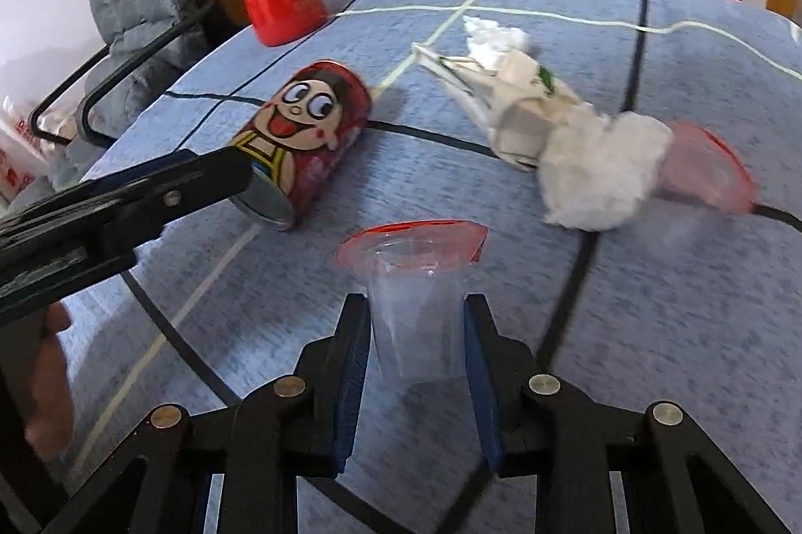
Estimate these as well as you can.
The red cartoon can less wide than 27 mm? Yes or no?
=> no
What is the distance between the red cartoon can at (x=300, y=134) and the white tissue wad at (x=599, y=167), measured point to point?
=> 130 mm
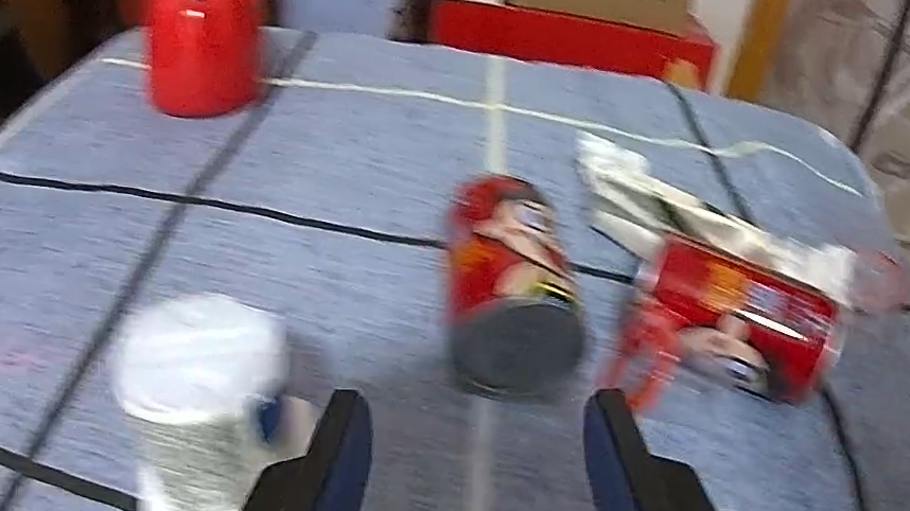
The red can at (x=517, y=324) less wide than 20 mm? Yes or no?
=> no
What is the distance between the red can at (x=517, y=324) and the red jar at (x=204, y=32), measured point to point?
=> 279 mm
